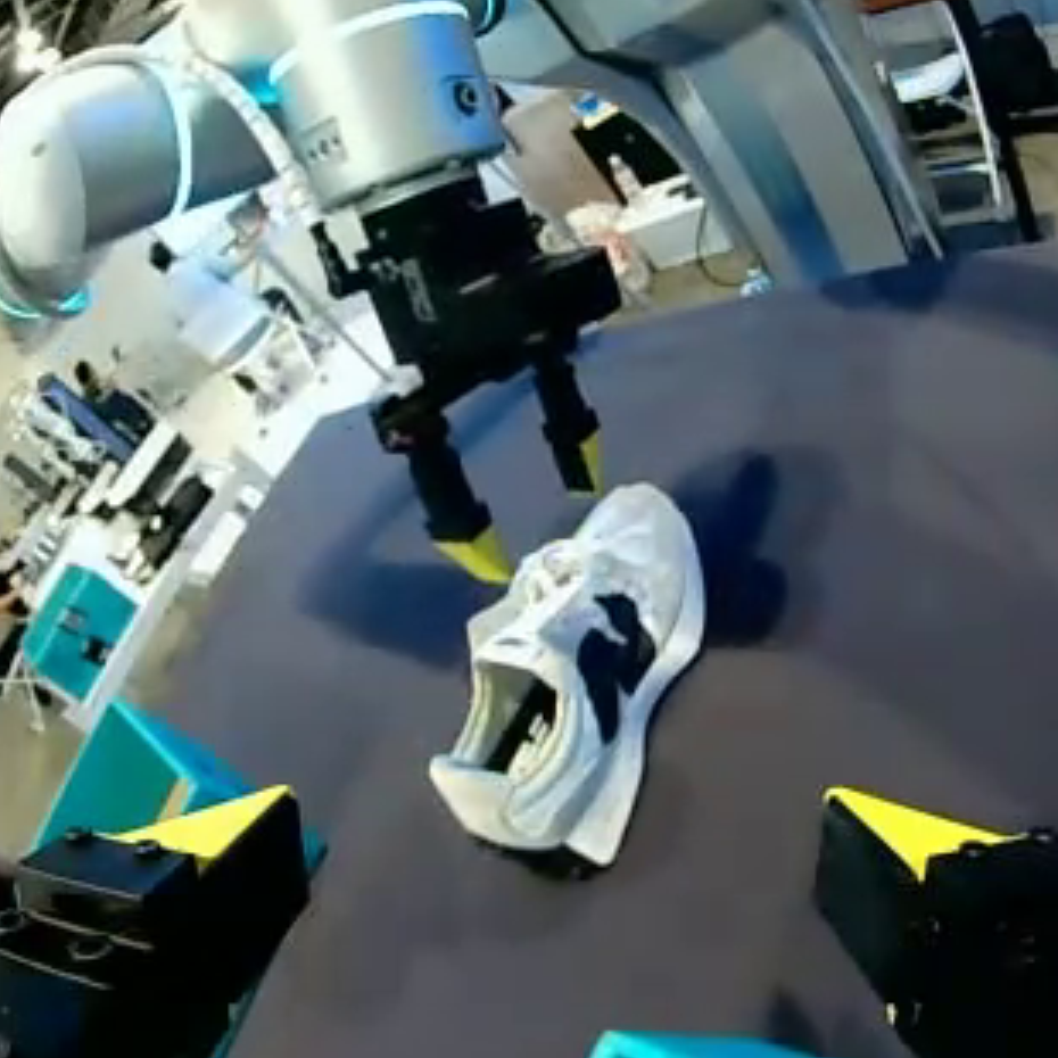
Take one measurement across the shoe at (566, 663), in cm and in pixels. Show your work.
Actual size ≈ 13.2 cm
Edges: (469, 624), (656, 699)
Size in the image = √((656 − 469)² + (699 − 624)²) = 201 px
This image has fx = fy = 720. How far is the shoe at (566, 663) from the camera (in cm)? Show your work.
Depth = focal length × actual size ÷ size in the image = 720 × 13.2 ÷ 201 = 47.3 cm
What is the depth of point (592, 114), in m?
2.517
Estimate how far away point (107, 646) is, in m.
1.432
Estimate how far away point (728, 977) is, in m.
0.329
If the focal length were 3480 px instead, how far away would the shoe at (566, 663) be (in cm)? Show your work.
Depth = focal length × actual size ÷ size in the image = 3480 × 13.2 ÷ 201 = 228.5 cm
